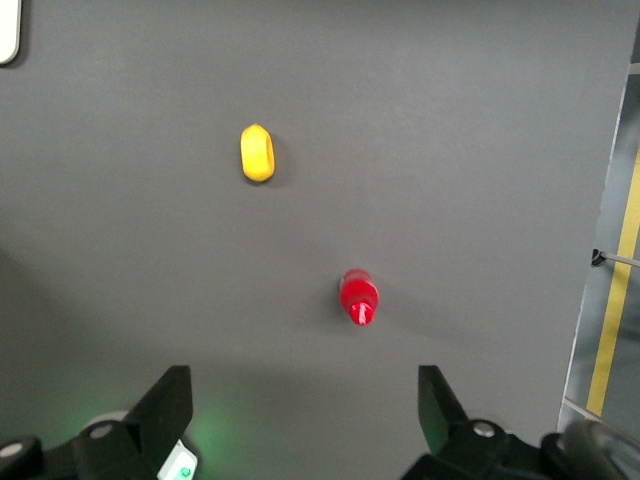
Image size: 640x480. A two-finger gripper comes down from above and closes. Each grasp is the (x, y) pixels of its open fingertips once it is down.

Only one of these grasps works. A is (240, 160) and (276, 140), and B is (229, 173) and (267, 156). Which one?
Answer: A

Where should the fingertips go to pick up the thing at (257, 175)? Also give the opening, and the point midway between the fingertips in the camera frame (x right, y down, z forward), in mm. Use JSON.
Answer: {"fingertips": [[238, 155], [280, 153]], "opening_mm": 64, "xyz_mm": [-100, -131, 589]}

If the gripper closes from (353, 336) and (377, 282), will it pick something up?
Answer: Yes

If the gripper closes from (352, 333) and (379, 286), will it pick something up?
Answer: Yes

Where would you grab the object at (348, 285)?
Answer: [[337, 310], [378, 297]]

